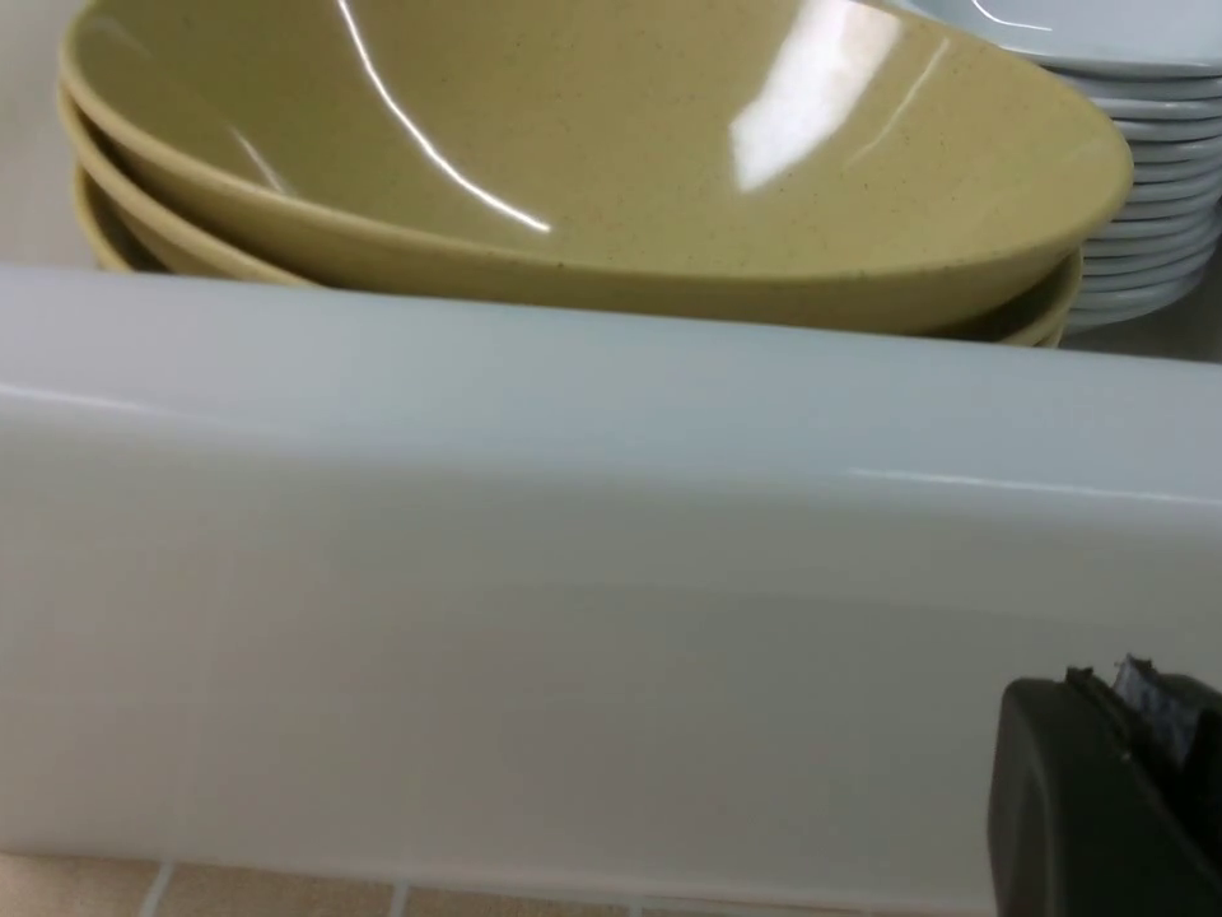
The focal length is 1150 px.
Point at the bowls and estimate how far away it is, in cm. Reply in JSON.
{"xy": [564, 166], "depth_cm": 33.6}
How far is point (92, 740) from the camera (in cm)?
18.9
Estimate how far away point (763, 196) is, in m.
0.331
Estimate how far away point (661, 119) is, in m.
0.339
